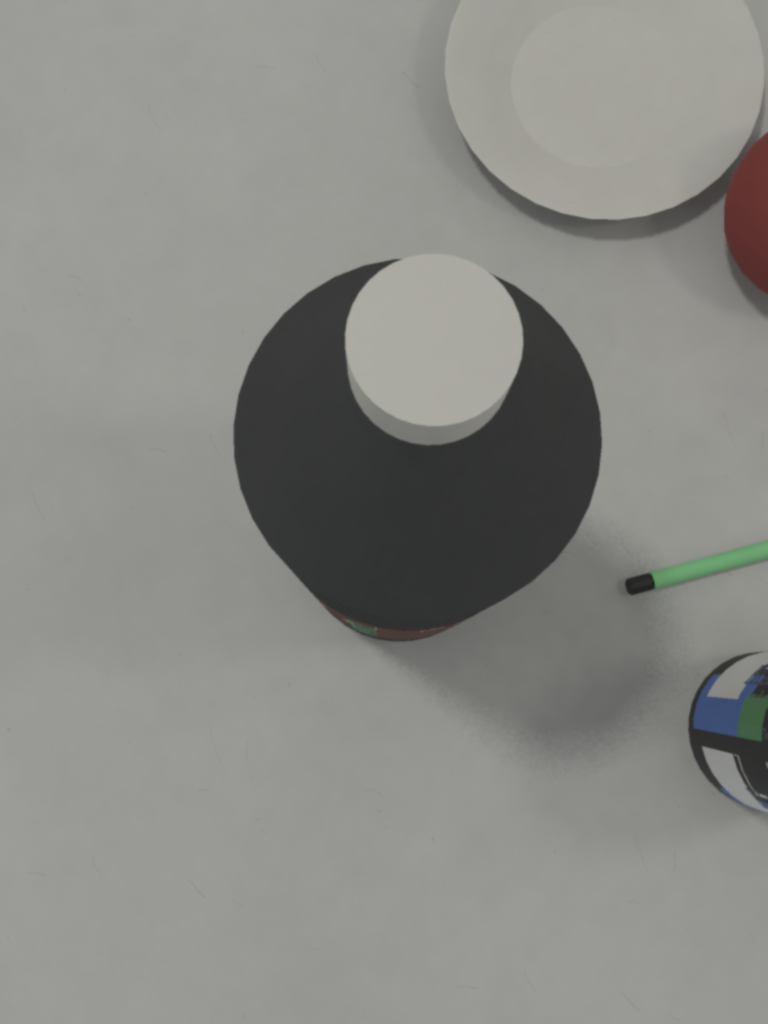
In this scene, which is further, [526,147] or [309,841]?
[526,147]

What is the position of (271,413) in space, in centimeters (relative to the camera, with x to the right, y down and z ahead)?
(-2.5, -2.2, 24.5)

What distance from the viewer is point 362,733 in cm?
48.4

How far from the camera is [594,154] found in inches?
20.35

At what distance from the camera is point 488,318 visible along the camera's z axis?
18.8 centimetres

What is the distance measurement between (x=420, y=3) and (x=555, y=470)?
373 mm

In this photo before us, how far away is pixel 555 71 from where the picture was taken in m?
0.52

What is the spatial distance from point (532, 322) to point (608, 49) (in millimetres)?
336

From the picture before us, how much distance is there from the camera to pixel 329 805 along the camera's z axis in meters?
0.48

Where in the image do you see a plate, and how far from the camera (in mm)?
(605, 97), 521 mm

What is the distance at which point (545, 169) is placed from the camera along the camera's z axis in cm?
50.9

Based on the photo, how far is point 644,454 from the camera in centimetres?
50.2

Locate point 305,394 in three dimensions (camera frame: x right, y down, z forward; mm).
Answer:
(-16, -24, 229)

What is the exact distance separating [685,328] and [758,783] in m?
0.21

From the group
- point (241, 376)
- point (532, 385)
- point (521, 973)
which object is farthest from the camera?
point (241, 376)

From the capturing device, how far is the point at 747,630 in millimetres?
491

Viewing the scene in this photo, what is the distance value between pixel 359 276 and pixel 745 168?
0.28 meters
